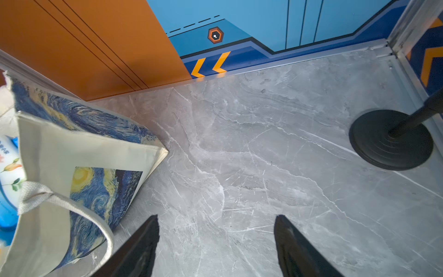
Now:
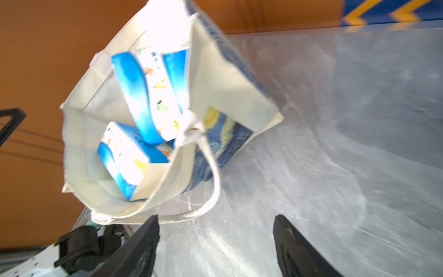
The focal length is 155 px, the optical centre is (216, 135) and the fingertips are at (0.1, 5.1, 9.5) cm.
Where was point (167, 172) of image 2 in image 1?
[13, 242]
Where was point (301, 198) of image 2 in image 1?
[189, 207]
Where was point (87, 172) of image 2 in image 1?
out of view
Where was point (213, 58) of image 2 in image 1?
[59, 132]
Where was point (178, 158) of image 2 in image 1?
[28, 225]
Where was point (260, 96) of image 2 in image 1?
[131, 143]
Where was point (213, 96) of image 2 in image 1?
[76, 158]
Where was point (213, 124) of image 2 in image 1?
[90, 180]
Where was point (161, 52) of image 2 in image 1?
[7, 136]
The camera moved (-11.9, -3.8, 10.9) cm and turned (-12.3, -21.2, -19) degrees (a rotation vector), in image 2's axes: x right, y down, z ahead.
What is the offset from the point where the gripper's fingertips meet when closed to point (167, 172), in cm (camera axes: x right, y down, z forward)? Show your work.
Match in image 1: (13, 242)
Lens distortion: small
With the camera's turn undone = (13, 242) rotated by (12.3, 21.2, 19) degrees = (118, 138)
Disparity in x = 118 − 167 = -49 px
Pixels from centre = 118 − 216 = -98 px
Depth = (focal length × move right − pixels from centre × move ahead) / disparity = (155 × (-11.9) − (-98) × 10.9) / (-49) = (-1844.5 − (-1068.2)) / (-49) = -776.3 / (-49) = 15.8 cm
Right of the camera ≈ -5.0 cm
Down from the camera ≈ 3.5 cm
From the fingertips = (right, down, depth) − fingertips = (-5.0, 3.5, 15.8) − (0.1, 5.1, 9.5) = (-5.1, -1.6, 6.3) cm
If I closed now, would that point be between the fingertips? no
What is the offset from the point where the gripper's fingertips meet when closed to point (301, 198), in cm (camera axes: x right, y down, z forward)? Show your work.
Match in image 1: (189, 207)
Lens distortion: small
With the camera's turn undone = (189, 207) rotated by (12.3, 21.2, 19) degrees = (231, 167)
Disparity in x = 231 − 301 = -70 px
Pixels from centre = 231 − 216 = 15 px
Depth = (focal length × move right − pixels from centre × move ahead) / disparity = (155 × (-11.9) − 15 × 10.9) / (-70) = (-1844.5 − 163.5) / (-70) = -2008 / (-70) = 28.7 cm
Right of the camera ≈ 15.8 cm
Down from the camera ≈ 10.8 cm
From the fingertips = (right, down, depth) − fingertips = (15.8, 10.8, 28.7) − (0.1, 5.1, 9.5) = (15.7, 5.7, 19.2) cm
If I closed now, would that point be between the fingertips? no
